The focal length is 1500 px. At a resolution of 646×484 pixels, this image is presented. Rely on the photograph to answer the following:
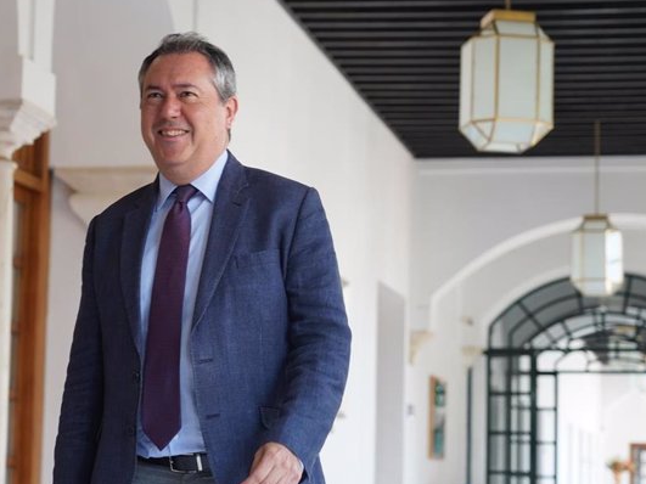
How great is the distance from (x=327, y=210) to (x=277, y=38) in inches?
64.1

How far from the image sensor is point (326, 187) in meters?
10.1

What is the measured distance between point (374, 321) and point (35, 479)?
4.74 meters

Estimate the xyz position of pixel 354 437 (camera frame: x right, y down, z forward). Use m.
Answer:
(0.24, 1.45, 11.17)

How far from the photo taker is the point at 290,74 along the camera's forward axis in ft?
30.1

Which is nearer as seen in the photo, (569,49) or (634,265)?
(569,49)

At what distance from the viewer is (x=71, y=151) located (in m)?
7.39

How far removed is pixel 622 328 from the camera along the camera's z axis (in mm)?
24468

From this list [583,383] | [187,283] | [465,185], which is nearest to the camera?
[187,283]

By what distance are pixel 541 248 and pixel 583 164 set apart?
387 cm

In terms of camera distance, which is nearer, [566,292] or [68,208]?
[68,208]

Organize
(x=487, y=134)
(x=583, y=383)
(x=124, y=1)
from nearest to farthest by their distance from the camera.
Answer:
(x=124, y=1) < (x=487, y=134) < (x=583, y=383)

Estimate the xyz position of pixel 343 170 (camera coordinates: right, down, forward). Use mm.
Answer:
(148, -509, 10752)

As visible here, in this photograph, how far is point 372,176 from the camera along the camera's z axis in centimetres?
1192

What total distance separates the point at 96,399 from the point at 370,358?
9.17 m

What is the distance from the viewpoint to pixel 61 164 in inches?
294

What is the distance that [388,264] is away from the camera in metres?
12.7

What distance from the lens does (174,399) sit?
2.61m

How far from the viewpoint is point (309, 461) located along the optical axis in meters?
2.57

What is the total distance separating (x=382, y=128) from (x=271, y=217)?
9870 mm

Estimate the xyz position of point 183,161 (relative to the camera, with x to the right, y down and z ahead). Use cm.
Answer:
(-25, -14, 269)

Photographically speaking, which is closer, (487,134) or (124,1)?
(124,1)

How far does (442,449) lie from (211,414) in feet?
48.3
